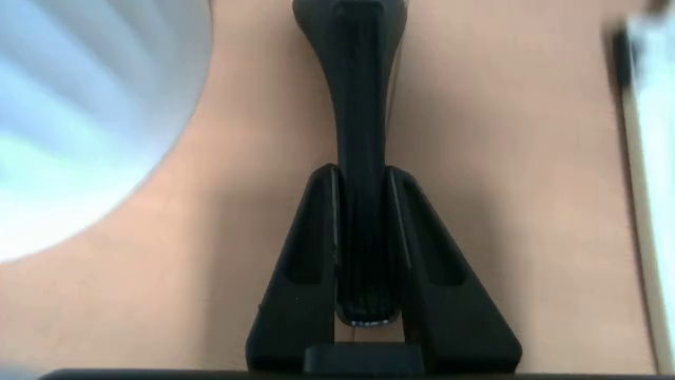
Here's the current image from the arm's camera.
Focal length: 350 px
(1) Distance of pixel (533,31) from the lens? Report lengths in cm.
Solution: Approximately 15.7 cm
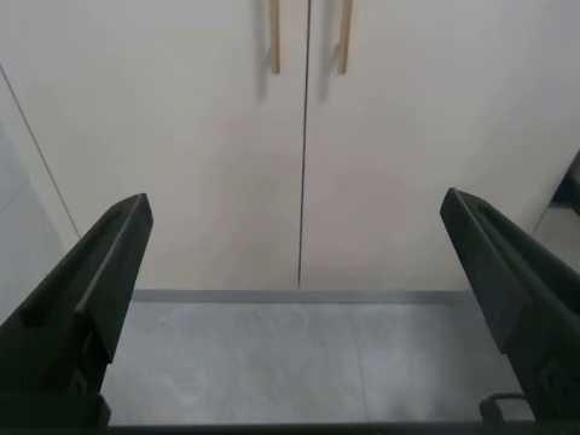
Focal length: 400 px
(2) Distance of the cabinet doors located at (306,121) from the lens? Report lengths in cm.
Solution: Approximately 55.1 cm
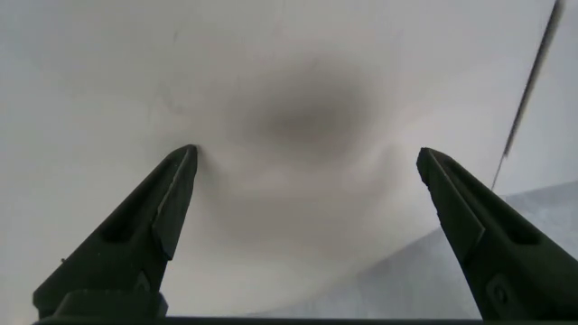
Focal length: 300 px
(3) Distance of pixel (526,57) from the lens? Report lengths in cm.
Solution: Approximately 16.8 cm
